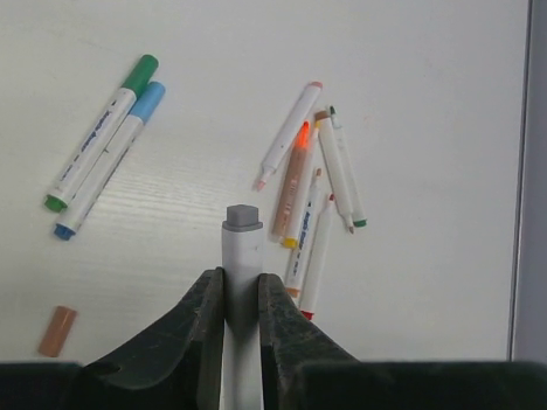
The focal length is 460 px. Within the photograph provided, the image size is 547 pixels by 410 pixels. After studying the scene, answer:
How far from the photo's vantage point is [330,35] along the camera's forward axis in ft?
1.380

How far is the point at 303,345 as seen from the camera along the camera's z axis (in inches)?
3.35

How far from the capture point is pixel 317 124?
402 millimetres

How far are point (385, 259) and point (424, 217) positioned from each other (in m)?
0.076

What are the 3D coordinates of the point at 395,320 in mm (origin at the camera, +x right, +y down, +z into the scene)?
(123, 116, 456)

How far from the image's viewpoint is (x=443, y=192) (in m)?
0.509

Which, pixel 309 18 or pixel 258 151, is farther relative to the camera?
pixel 309 18

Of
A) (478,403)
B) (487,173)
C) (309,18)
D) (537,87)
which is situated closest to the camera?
(478,403)

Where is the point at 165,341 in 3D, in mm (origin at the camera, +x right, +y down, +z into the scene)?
(-21, 27, 87)

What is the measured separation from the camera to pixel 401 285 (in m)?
0.463

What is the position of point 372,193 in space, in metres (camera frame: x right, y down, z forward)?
(0.095, -0.011, 0.444)

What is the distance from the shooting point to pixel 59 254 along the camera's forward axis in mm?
279

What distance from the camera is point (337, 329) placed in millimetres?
410

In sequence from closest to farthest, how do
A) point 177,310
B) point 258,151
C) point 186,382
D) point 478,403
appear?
1. point 478,403
2. point 186,382
3. point 177,310
4. point 258,151

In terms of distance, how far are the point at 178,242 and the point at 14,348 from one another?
0.122m

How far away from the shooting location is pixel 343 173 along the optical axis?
409mm

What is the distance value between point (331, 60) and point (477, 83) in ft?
0.766

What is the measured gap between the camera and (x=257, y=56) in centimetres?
37.3

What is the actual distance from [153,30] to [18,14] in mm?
85

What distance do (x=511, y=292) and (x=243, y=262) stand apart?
557 millimetres

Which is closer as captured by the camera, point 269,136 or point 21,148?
point 21,148

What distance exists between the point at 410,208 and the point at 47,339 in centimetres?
35.6

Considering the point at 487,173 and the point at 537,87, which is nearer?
the point at 487,173
